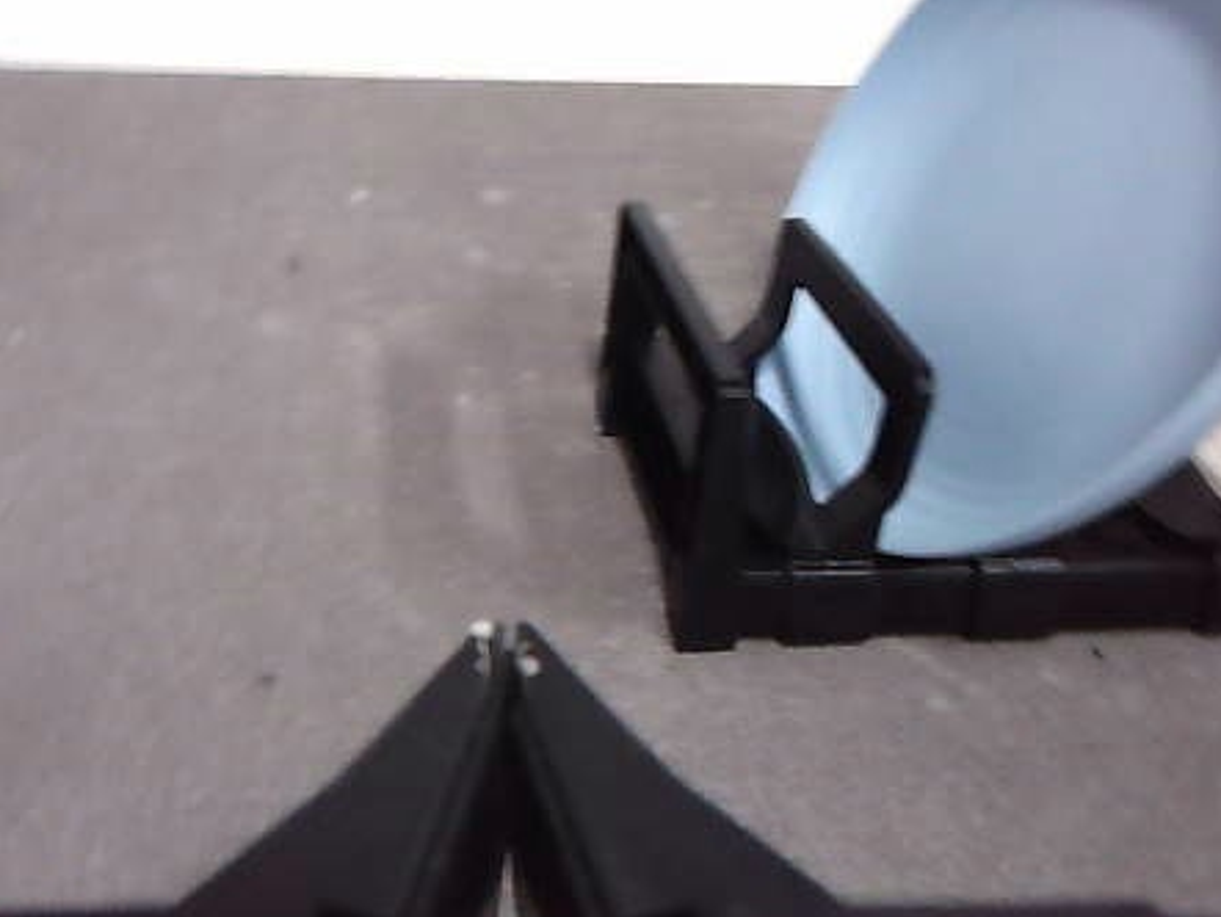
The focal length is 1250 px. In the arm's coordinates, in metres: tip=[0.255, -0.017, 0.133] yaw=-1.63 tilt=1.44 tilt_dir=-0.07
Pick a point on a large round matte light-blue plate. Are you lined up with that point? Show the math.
Large round matte light-blue plate: at (1087, 175)
Going straight down, the gripper lands: below the image
Error right in the image ≈ 0.161 m
Error up in the image ≈ 0.228 m
Image right, in the arm's axes = (cos(yaw), sin(yaw)) = (cos(-1.63), sin(-1.63)) = (-0.059, -0.998)
Image up, in the arm's axes = (-sin(yaw), cos(yaw)) = (0.998, -0.059)
Move = error right * image right + error up * image up = 0.161 * (-0.059, -0.998) + 0.228 * (0.998, -0.059) = (0.218, -0.174) m
Goal = tip + move = (0.255, -0.017) + (0.218, -0.174) = (0.473, -0.191) m
Distance to move = sqrt(0.218^2 + (-0.174)^2) = 0.279 m
Lined up (within 0.02 m)? 0.279 >= 0.02, so no
